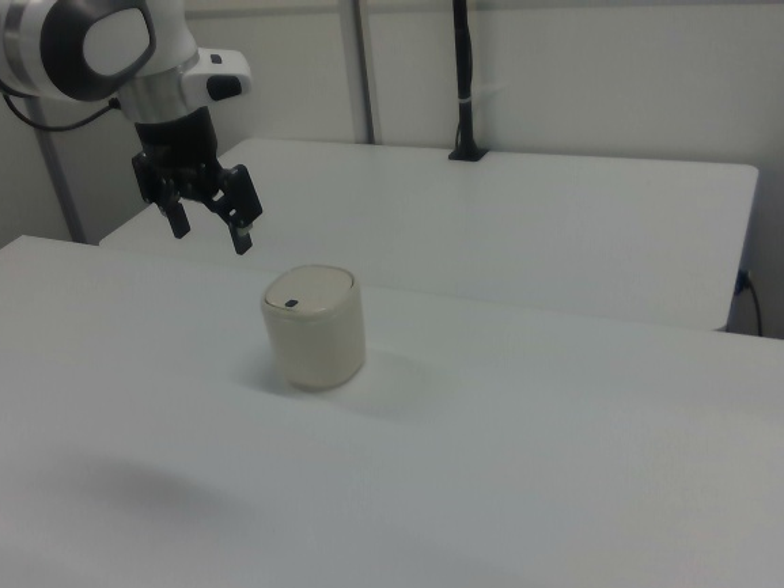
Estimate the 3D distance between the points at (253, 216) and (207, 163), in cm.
7.2
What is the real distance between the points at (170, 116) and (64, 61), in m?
0.137
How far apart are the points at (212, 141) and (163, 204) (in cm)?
11.4
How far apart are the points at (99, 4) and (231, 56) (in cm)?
16.9
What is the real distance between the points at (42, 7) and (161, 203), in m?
0.287
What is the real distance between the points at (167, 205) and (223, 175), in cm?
10.4
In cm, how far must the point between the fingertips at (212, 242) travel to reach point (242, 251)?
5.0
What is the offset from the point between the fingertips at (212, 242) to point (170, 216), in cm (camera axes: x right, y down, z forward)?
-4.7, -2.9, -0.5
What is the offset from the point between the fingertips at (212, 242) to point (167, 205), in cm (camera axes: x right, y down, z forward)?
-4.6, -3.9, -1.9
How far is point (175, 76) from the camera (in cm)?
76.9
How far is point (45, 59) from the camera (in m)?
0.660
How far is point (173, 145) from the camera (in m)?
0.813
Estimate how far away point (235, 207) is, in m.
0.850
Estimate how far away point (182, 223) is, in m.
0.946
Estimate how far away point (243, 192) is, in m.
0.846
